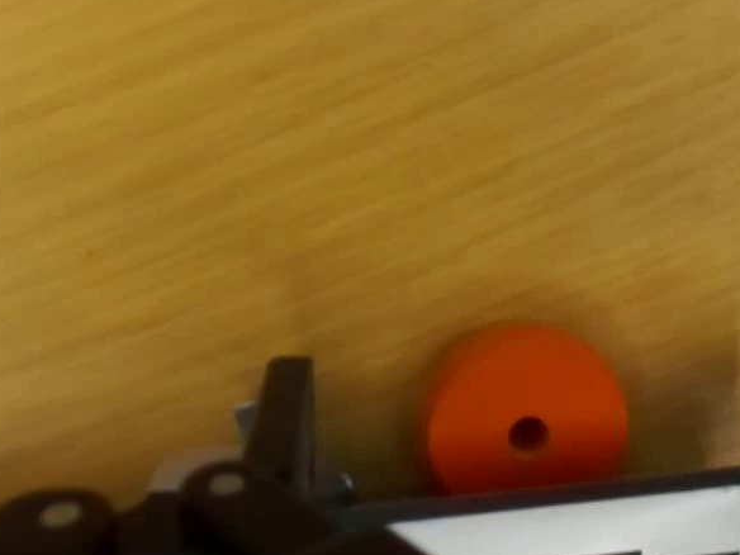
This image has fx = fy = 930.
Query: At what distance from the camera does the honey-brown wood-grain table seen at (x=335, y=57) appear? Measure in centimetres. Number only.
Result: 15.5
Query: At what distance from the camera does pixel (x=124, y=136) appear? Measure in centimetres. Number only.
Result: 15.6
Query: At what distance from the camera does pixel (x=532, y=191) appear? Measure in centimetres. Number only.
Result: 16.2
Query: At what distance from the camera does pixel (x=458, y=72) appear? Measure in centimetres. Number only.
Result: 15.6
Query: At what distance from the camera does pixel (x=1, y=212) appear? Measure in centimetres. Number only.
Result: 15.8
Query: At what distance from the camera does pixel (x=511, y=9) appear? Measure in centimetres. Number only.
Result: 15.4
Query: Could you check if pixel (x=734, y=254) is closer to the camera than 7 centimeters?
Result: no
Query: Quick check: how far is the honey-brown wood-grain table seen at (x=335, y=57) from pixel (x=532, y=191)? Measure in centimetres. Number only.
Result: 4.1
